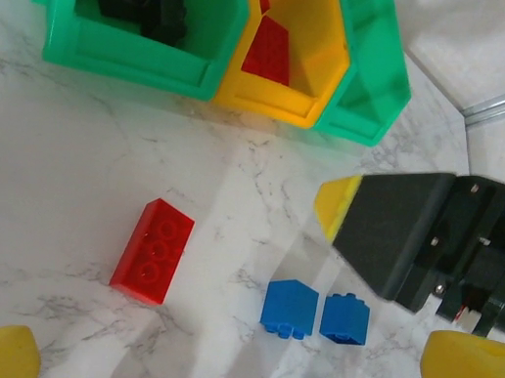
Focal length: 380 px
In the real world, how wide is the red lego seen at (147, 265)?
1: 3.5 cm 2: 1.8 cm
1
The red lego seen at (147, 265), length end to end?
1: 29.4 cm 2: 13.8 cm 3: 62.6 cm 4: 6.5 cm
4
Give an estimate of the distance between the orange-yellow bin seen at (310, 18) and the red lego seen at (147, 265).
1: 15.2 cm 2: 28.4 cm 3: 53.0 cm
2
